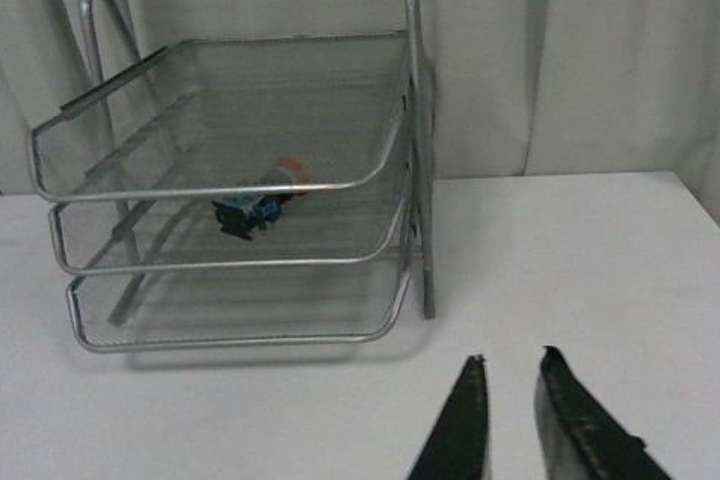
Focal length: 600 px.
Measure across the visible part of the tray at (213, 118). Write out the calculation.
Actual size: about 26.7 cm
Opposite edges: (43, 125), (405, 110)
Size in the image = sqrt((405 - 43)^2 + (125 - 110)^2) = 362 px
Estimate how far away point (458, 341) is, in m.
0.513
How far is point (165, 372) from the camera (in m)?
0.488
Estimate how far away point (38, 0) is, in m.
0.613
